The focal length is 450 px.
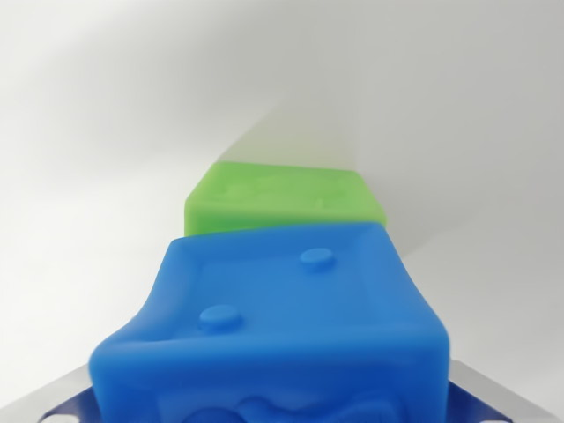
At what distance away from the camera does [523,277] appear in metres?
0.178

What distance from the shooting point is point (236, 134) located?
0.162m

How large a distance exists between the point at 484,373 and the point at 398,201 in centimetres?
8.7

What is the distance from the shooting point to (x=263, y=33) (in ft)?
0.498

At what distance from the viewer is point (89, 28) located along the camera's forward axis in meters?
0.152

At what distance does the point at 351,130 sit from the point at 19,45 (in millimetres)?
118

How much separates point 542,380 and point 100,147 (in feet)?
0.667

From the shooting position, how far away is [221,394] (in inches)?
2.87

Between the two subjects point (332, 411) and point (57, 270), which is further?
point (57, 270)

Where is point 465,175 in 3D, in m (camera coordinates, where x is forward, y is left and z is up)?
(0.166, -0.065, 0.014)

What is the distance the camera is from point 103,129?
0.530ft

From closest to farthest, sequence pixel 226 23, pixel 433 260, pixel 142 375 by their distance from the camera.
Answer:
pixel 142 375, pixel 226 23, pixel 433 260

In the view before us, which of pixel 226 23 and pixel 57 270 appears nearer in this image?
pixel 226 23

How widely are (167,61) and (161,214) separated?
0.183 ft

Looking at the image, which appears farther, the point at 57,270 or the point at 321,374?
the point at 57,270

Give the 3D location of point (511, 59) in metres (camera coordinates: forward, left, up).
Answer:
(0.154, -0.076, 0.053)

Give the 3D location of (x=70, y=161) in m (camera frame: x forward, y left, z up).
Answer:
(0.165, 0.080, 0.019)

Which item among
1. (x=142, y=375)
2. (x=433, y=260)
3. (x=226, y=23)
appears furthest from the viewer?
(x=433, y=260)

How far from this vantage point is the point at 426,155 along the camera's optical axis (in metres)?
0.164

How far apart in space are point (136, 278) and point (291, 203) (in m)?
0.087

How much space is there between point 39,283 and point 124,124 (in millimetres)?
75

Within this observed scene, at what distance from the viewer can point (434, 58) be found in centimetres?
15.4

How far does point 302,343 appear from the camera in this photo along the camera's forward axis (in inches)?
2.80
